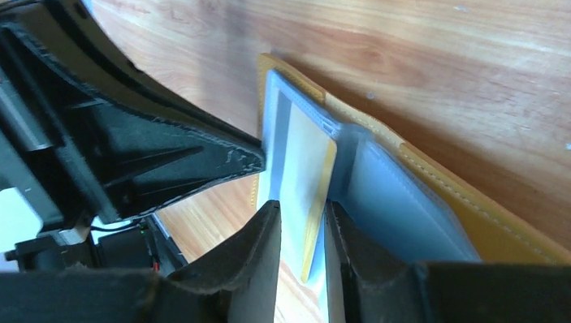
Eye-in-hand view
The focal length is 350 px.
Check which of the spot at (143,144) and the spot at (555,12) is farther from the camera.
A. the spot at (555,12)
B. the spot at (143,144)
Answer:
B. the spot at (143,144)
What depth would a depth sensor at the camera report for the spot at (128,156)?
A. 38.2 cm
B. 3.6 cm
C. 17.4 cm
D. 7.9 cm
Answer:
C. 17.4 cm
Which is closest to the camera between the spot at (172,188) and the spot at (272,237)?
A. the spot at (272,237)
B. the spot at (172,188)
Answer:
A. the spot at (272,237)
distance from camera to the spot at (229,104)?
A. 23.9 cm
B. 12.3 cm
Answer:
A. 23.9 cm
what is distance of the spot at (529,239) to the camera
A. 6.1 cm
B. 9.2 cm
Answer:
B. 9.2 cm
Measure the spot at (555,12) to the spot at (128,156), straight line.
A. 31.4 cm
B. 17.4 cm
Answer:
B. 17.4 cm
